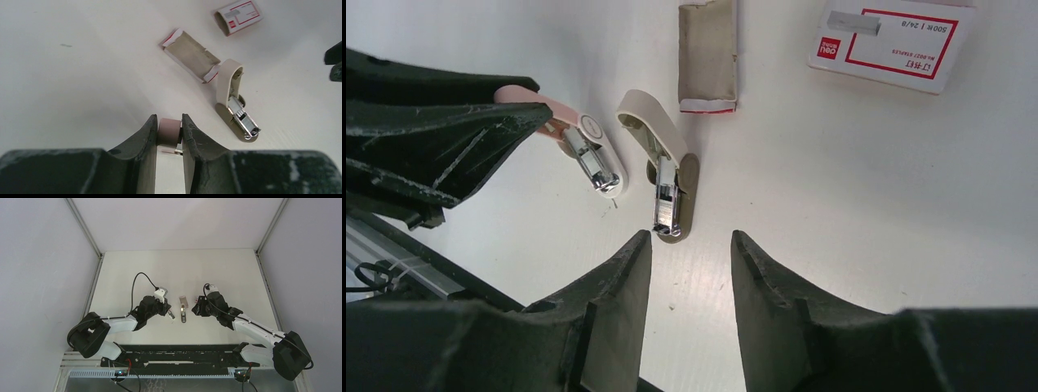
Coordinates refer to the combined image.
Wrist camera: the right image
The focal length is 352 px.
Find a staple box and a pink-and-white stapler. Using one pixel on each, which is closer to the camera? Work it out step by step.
Staple box: at (884, 37), depth ≈ 17.4 cm
Pink-and-white stapler: at (590, 151), depth ≈ 25.6 cm
Compare the depths: 17.4 < 25.6
Closer: staple box
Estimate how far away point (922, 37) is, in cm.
16.7
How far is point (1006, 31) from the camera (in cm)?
16.3
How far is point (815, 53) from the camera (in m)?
0.19
